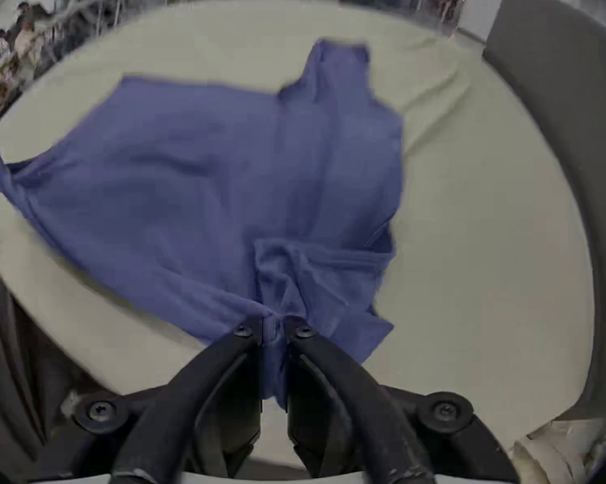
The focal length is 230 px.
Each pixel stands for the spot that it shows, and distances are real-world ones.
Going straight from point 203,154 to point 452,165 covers 304 millimetres.
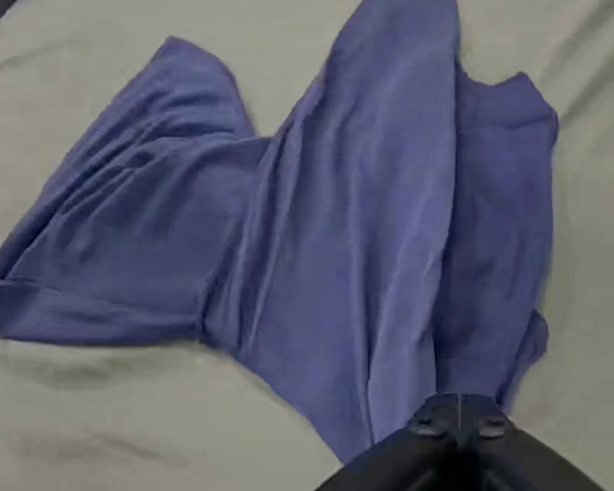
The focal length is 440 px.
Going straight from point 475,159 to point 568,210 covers 69 millimetres.
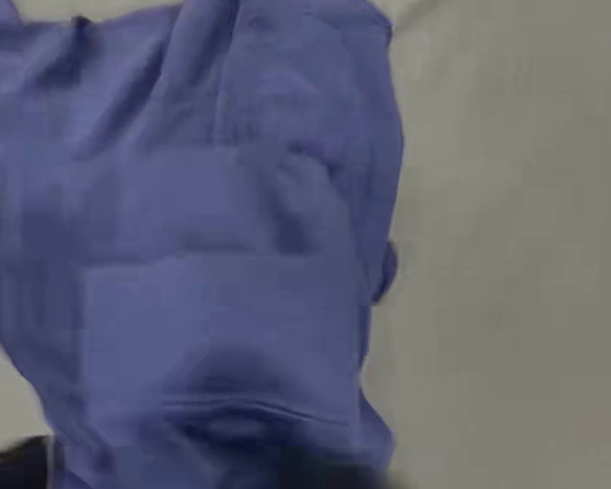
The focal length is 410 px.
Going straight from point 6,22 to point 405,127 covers 248 millimetres.
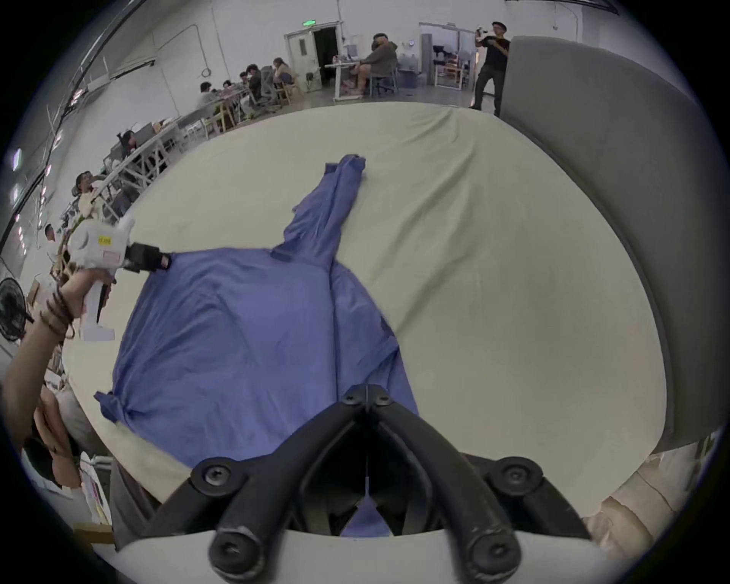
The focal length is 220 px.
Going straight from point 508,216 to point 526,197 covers 111 millimetres.
